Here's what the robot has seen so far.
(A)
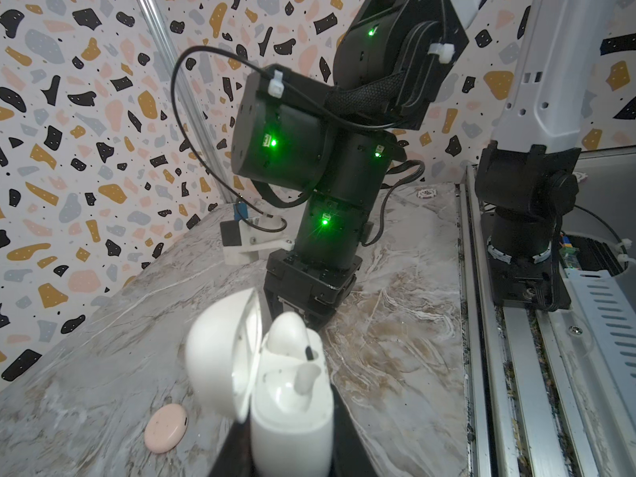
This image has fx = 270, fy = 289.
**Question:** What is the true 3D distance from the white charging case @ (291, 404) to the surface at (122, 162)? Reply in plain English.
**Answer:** About 788 mm.

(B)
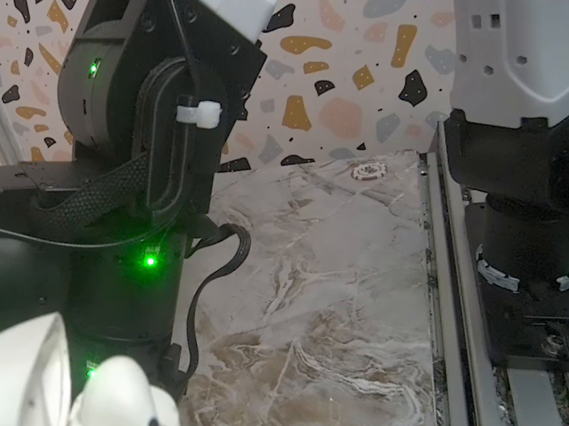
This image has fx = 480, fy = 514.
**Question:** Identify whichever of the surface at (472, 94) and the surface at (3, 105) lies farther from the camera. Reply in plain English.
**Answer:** The surface at (3, 105) is farther.

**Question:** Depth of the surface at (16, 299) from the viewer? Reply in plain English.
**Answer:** 164 mm from the camera.

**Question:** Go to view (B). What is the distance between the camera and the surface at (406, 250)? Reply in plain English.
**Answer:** 531 mm.

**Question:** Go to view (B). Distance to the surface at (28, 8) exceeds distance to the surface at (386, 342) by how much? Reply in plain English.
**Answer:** By about 316 mm.

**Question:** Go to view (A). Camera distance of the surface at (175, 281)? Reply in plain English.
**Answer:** Around 573 mm.

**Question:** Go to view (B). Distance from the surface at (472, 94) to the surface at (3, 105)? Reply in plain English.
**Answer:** That's roughly 799 mm.

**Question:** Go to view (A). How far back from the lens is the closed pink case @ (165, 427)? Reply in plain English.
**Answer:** I'd say 283 mm.

